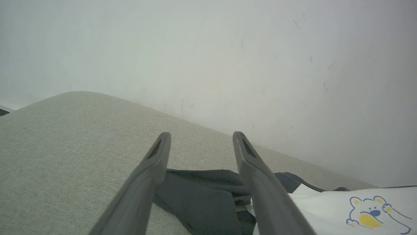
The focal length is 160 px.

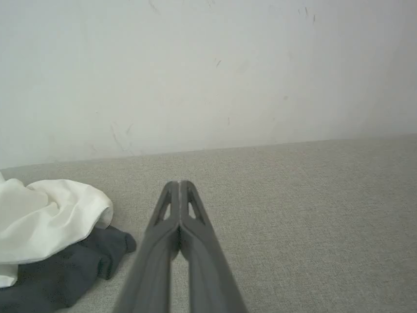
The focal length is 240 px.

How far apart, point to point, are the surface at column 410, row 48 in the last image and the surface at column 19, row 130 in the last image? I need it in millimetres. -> Approx. 849mm.
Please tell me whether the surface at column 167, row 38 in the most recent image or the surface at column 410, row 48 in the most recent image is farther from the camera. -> The surface at column 410, row 48 in the most recent image.
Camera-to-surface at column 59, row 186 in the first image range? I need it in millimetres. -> Approx. 186mm.
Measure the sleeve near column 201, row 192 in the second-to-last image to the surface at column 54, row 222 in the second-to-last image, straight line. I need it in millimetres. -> Approx. 160mm.
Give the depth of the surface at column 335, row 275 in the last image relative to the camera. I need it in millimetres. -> Approx. 227mm.
